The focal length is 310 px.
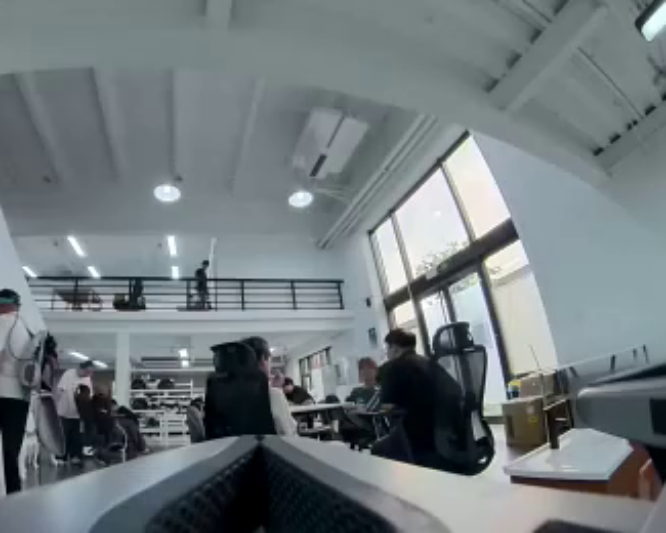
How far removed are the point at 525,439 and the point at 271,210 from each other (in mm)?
6336

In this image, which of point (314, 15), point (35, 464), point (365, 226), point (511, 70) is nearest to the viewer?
point (314, 15)

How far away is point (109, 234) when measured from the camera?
5385mm

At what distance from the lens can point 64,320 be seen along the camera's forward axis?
4.492 meters

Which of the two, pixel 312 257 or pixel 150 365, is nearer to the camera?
pixel 150 365

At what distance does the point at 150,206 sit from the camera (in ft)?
18.997

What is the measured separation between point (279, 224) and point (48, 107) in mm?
5352

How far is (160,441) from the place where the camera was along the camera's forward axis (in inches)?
186.22

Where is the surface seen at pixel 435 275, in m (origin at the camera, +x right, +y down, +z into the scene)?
(1.776, 0.148, 5.420)

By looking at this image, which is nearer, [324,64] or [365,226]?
[324,64]

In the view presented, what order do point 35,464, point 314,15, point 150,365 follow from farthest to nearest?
point 150,365 → point 35,464 → point 314,15

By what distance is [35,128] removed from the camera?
366.4 cm

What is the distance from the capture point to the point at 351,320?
715.6 cm

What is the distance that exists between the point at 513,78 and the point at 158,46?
2123mm

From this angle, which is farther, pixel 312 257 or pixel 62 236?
pixel 312 257

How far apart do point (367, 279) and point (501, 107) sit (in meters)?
5.030

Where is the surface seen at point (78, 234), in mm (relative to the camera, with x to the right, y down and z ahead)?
(-5208, -762, 5048)

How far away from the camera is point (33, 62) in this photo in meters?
0.862

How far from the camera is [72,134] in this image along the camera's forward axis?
423.4cm

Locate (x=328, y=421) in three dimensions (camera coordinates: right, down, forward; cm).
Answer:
(0.5, 138.9, 261.6)

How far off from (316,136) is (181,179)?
3058mm

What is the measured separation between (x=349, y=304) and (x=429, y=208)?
2.862 metres

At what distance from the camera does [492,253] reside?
177.65 inches
